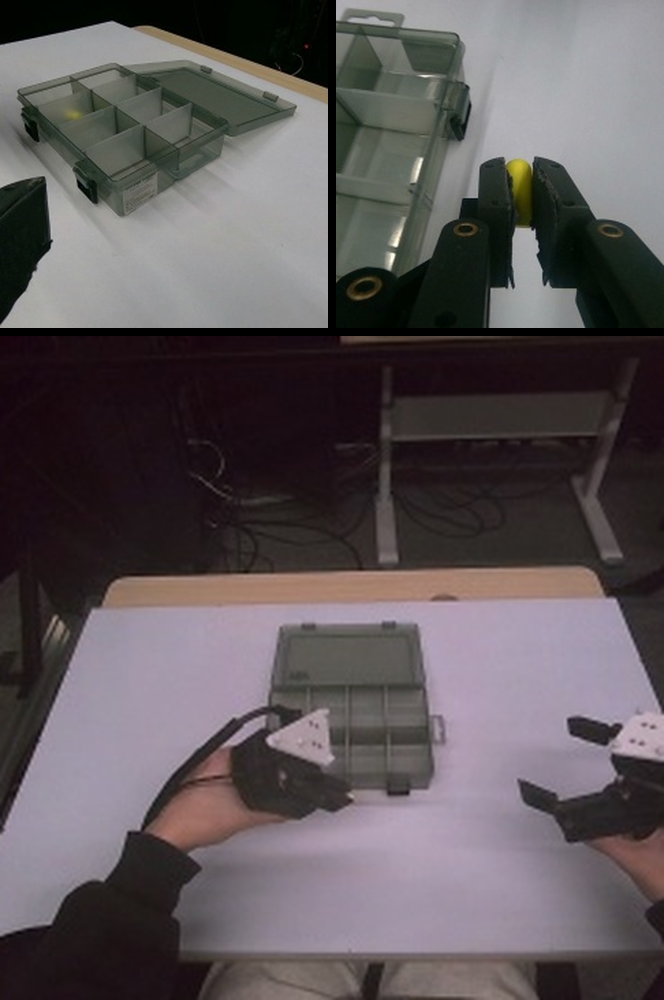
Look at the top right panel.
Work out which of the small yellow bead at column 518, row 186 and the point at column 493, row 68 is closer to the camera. small yellow bead at column 518, row 186
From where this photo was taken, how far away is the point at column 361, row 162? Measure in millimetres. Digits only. 190
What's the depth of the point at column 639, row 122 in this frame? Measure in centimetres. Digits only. 20.2
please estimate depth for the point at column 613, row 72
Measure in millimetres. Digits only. 217
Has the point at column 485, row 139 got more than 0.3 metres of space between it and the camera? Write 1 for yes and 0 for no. 0
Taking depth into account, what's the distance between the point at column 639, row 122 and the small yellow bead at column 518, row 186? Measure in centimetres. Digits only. 14.5
